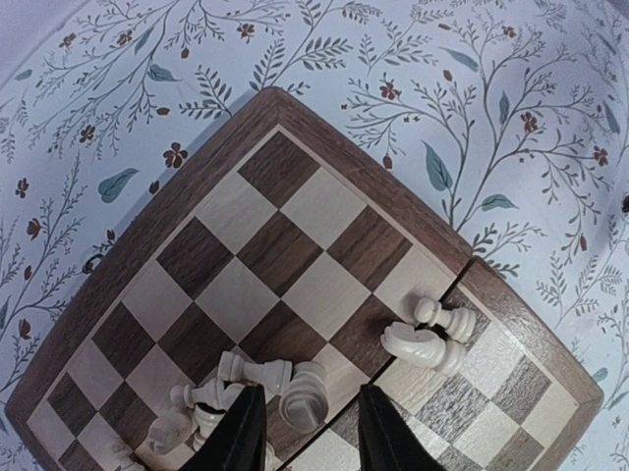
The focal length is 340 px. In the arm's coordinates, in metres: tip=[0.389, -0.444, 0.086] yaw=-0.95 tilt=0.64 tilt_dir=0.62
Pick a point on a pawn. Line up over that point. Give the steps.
Pawn: at (457, 321)
Going straight down, the gripper lands at: (313, 392)
Gap right in the image ≈ 0.063 m
Gap up in the image ≈ 0.020 m
Image right, in the arm's axes = (cos(yaw), sin(yaw)) = (cos(-0.95), sin(-0.95)) = (0.582, -0.813)
Image up, in the arm's axes = (-sin(yaw), cos(yaw)) = (0.813, 0.582)
Move = gap right × image right + gap up × image up = 0.063 × (0.582, -0.813) + 0.020 × (0.813, 0.582) = (0.053, -0.040) m
Goal = tip + move = (0.389, -0.444) + (0.053, -0.040) = (0.442, -0.484) m
Distance to move = √(0.053² + (-0.040)²) = 0.066 m
Already lined up (within 0.02 m)? 0.066 ≥ 0.02, so no
